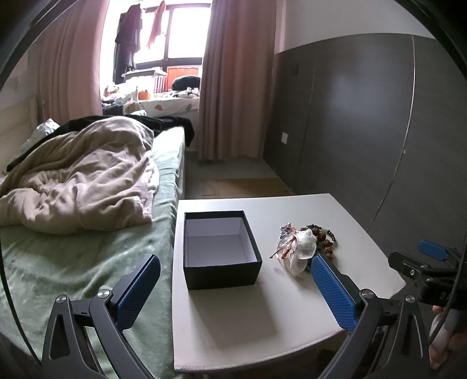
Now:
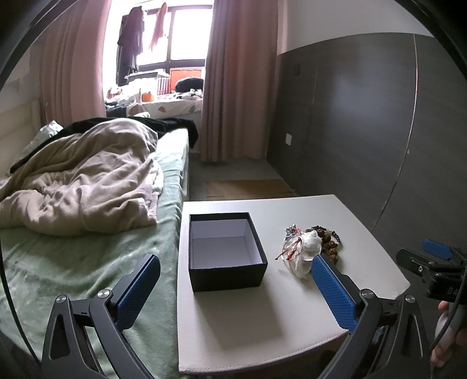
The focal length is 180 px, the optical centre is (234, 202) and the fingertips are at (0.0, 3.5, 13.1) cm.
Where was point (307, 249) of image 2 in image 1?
[302, 247]
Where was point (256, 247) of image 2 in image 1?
[250, 245]
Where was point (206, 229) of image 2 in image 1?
[202, 227]
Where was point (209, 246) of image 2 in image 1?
[204, 244]
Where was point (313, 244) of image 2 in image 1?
[308, 242]
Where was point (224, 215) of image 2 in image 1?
[220, 214]
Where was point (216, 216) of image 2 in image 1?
[211, 214]
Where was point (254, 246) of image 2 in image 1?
[249, 244]
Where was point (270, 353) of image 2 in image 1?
[266, 351]
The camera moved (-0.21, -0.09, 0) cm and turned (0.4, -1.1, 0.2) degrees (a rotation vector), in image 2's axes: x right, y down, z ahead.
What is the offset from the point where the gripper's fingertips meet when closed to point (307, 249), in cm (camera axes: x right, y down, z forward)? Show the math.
Same point in image 1: (302, 247)
Lens distortion: small
Without the rotation = (302, 247) rotated by (-0.4, 1.1, -0.2) degrees = (306, 248)
Disparity in x = 306 - 307 = -1 px, too small to triangulate
Estimated depth ≈ 27.0 cm
Right of the camera ≈ 11.9 cm
Down from the camera ≈ 7.6 cm
Offset = (right, down, depth) - fingertips = (11.9, 7.6, 27.0) - (0.0, 3.5, 13.1) = (11.9, 4.1, 13.9) cm
Between the fingers? no
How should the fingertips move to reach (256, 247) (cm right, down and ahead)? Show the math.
Same point in image 1: (250, 245)
Lens distortion: small
Without the rotation = (250, 245) rotated by (-0.4, 1.1, -0.2) degrees = (254, 246)
Disparity in x = 254 - 256 = -2 px, too small to triangulate
Estimated depth ≈ 26.1 cm
Right of the camera = (x - centre x) * depth / focal length = (256 - 234) * 26.1 / 180 = 3.2 cm
Down from the camera = (y - centre y) * depth / focal length = (247 - 202) * 26.1 / 180 = 6.5 cm
Offset = (right, down, depth) - fingertips = (3.2, 6.5, 26.1) - (0.0, 3.5, 13.1) = (3.2, 3.0, 13.0) cm
Between the fingers? no
